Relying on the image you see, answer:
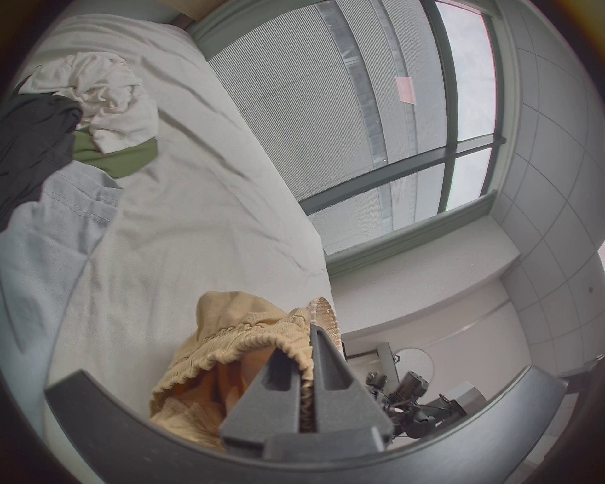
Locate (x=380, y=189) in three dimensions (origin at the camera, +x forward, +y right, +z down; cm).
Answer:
(139.5, 73.6, -49.5)

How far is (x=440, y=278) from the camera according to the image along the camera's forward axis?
158.8cm

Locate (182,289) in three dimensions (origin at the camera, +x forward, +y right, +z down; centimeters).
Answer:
(23.4, -20.5, 8.1)

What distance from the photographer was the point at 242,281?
38.6 centimetres

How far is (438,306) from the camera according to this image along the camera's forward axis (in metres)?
1.625

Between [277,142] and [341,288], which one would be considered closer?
[277,142]

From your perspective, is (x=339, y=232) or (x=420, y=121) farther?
(x=339, y=232)

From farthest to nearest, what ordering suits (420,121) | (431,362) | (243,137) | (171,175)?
(431,362) → (420,121) → (243,137) → (171,175)

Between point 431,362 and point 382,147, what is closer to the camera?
point 382,147

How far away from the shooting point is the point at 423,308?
1.529 metres

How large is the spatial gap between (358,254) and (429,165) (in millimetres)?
1212

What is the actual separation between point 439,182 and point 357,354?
2529 millimetres

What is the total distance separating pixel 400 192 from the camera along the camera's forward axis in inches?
56.87

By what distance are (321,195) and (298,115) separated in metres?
0.713

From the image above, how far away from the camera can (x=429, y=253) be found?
180.1 cm

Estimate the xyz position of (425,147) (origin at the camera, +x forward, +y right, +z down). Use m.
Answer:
(1.183, 1.170, -0.895)

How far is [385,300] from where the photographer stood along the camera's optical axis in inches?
69.46

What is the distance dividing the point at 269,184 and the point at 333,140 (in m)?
0.715

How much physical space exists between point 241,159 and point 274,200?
261mm

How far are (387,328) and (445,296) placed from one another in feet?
3.013

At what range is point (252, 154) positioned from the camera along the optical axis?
71.5 centimetres

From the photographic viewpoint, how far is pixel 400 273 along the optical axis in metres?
1.851

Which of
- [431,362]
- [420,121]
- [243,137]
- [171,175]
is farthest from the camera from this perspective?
[431,362]
